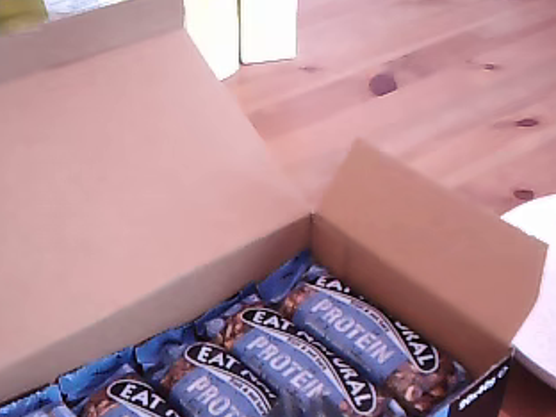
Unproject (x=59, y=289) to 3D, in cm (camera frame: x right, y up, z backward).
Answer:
(-10.6, -3.9, -38.8)

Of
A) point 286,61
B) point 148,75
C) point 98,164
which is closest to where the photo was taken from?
point 98,164

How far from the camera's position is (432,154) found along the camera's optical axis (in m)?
0.663

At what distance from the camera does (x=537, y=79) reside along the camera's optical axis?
0.761m

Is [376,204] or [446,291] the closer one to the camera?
[446,291]

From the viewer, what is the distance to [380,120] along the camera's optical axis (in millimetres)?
707

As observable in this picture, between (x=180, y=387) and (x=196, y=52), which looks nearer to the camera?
(x=180, y=387)

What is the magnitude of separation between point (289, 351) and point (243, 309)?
4.1 centimetres

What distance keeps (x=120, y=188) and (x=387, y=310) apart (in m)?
0.158

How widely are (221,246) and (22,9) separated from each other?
277 millimetres

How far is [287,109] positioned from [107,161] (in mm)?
316

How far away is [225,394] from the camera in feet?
1.277

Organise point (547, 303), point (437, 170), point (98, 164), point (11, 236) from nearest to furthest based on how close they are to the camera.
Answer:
1. point (11, 236)
2. point (98, 164)
3. point (547, 303)
4. point (437, 170)

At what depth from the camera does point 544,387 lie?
0.470m

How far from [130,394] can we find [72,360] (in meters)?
0.033

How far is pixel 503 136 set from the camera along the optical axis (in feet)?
2.246

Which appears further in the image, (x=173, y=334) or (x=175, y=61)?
(x=175, y=61)

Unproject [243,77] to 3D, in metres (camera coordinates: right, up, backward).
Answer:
(-0.033, 0.124, -0.768)

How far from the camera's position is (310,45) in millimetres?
821

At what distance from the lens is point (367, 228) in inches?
17.13

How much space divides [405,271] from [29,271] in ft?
0.619

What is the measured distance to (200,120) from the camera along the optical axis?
0.462m

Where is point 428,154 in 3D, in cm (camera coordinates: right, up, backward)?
(12.3, 4.4, -66.3)
